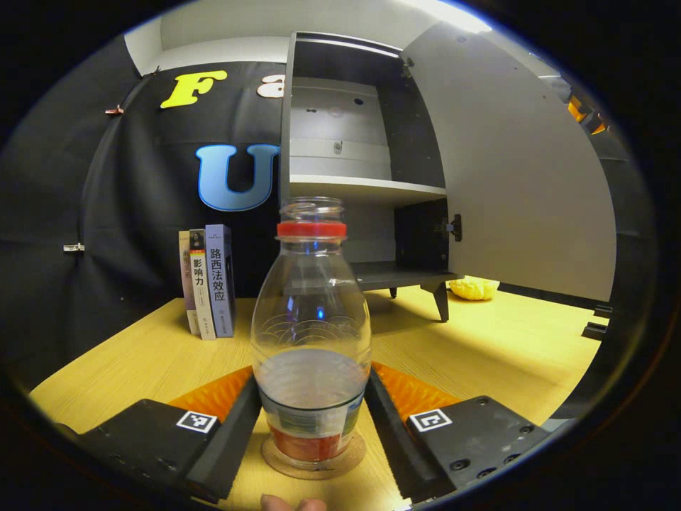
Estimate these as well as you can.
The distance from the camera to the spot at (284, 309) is 9 cm.
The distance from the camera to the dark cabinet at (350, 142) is 68 cm.
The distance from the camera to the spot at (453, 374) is 29 cm.
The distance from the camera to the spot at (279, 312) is 9 cm.
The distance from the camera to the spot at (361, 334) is 10 cm.
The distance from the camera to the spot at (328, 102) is 67 cm.
